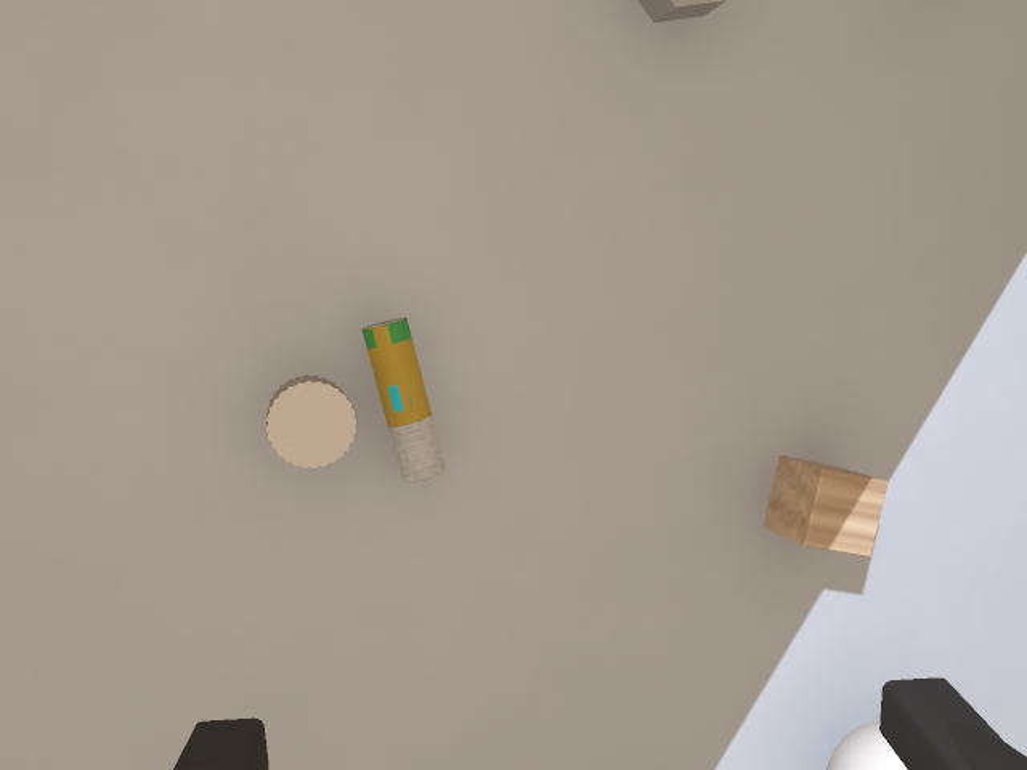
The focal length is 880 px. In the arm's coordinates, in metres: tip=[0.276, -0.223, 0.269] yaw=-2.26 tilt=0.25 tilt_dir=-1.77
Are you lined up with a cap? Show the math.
Cap: at (310, 422)
Spot straight below the gripper: (395, 465)
Gap right in the picture ≈ -0.027 m
Gap up in the picture ≈ 0.018 m
Picture right, in the arm's axes = (cos(yaw), sin(yaw)) = (cos(-2.26), sin(-2.26)) = (-0.636, -0.772)
Picture up, in the arm's axes = (-sin(yaw), cos(yaw)) = (0.772, -0.636)
Move = gap right · picture right + gap up · picture up = -0.027 · (-0.636, -0.772) + 0.018 · (0.772, -0.636) = (0.031, 0.009) m
New position = tip + move = (0.276, -0.223) + (0.031, 0.009) = (0.307, -0.214) m
Length of the move = √(0.031² + 0.009²) = 0.032 m
Lined up (within 0.02 m)? 0.032 ≥ 0.02, so no
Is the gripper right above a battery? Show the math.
Battery: at (405, 400)
Spot straight below the gripper: (395, 465)
Gap right in the picture ≈ 0.002 m
Gap up in the picture ≈ 0.023 m
Picture right, in the arm's axes = (cos(yaw), sin(yaw)) = (cos(-2.26), sin(-2.26)) = (-0.636, -0.772)
Picture up, in the arm's axes = (-sin(yaw), cos(yaw)) = (0.772, -0.636)
Move = gap right · picture right + gap up · picture up = 0.002 · (-0.636, -0.772) + 0.023 · (0.772, -0.636) = (0.016, -0.016) m
New position = tip + move = (0.276, -0.223) + (0.016, -0.016) = (0.292, -0.239) m
Length of the move = √(0.016² + (-0.016)²) = 0.023 m
Lined up (within 0.02 m)? 0.023 ≥ 0.02, so no
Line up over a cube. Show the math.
Cube: at (825, 506)
Spot straight below the gripper: (395, 465)
Gap right in the picture ≈ 0.141 m
Gap up in the picture ≈ -0.023 m
Picture right, in the arm's axes = (cos(yaw), sin(yaw)) = (cos(-2.26), sin(-2.26)) = (-0.636, -0.772)
Picture up, in the arm's axes = (-sin(yaw), cos(yaw)) = (0.772, -0.636)
Move = gap right · picture right + gap up · picture up = 0.141 · (-0.636, -0.772) + (-0.023) · (0.772, -0.636) = (-0.107, -0.094) m
New position = tip + move = (0.276, -0.223) + (-0.107, -0.094) = (0.169, -0.317) m
Length of the move = √((-0.107)² + (-0.094)²) = 0.142 m
Lined up before the move (within 0.02 m)? 0.142 ≥ 0.02, so no
